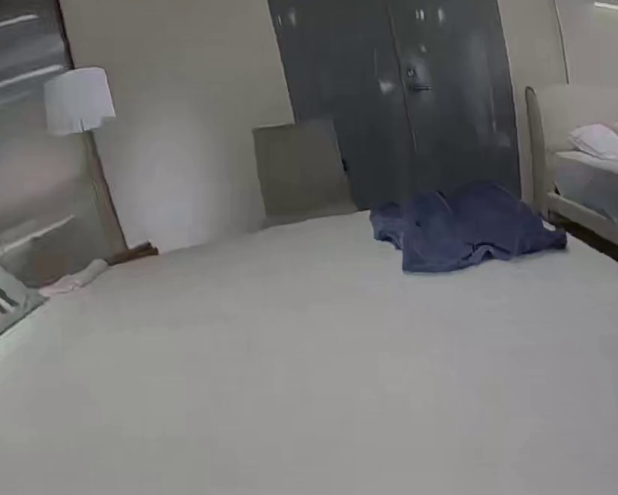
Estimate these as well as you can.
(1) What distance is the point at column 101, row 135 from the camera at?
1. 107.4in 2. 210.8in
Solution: 1.
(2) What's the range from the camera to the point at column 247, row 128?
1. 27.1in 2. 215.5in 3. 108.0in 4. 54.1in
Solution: 3.
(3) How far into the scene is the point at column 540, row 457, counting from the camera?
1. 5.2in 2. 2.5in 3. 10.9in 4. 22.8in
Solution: 3.
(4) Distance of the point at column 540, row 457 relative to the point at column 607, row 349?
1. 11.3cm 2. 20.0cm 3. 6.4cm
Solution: 2.
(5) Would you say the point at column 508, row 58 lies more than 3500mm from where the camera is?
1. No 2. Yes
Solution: 1.
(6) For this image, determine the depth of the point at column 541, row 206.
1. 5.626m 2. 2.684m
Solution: 2.
